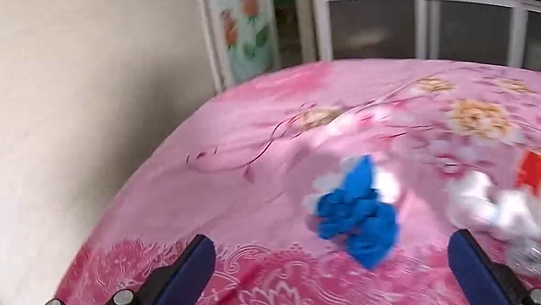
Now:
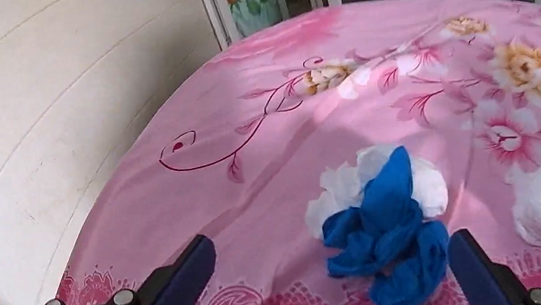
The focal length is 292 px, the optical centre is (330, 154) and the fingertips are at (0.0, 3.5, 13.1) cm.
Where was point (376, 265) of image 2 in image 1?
[350, 233]
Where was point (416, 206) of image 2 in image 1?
[377, 194]
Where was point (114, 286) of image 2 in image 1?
[144, 249]
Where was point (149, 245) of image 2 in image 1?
[177, 220]
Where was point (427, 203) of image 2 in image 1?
[384, 193]
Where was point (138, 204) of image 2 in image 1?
[166, 193]
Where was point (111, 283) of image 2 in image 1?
[142, 246]
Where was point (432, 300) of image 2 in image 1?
[388, 259]
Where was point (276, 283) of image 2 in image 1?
[280, 243]
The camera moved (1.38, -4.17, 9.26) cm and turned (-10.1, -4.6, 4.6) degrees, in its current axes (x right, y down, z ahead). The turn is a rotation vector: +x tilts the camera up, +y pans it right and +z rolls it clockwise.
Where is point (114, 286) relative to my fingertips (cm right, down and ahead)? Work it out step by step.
Match in image 1: (144, 249)
Lens distortion: too large to triangulate
Estimated depth ≈ 16.1 cm
Right of the camera ≈ -16.7 cm
Down from the camera ≈ 10.1 cm
From the fingertips = (right, down, depth) − fingertips = (-16.7, 10.1, 16.1) − (0.0, 3.5, 13.1) = (-16.7, 6.6, 3.0) cm
Between the fingers? no
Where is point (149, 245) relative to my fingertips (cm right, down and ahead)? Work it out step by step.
Match in image 1: (177, 220)
Lens distortion: too large to triangulate
Estimated depth ≈ 18.9 cm
Right of the camera ≈ -14.2 cm
Down from the camera ≈ 7.1 cm
From the fingertips = (right, down, depth) − fingertips = (-14.2, 7.1, 18.9) − (0.0, 3.5, 13.1) = (-14.2, 3.6, 5.8) cm
Between the fingers? no
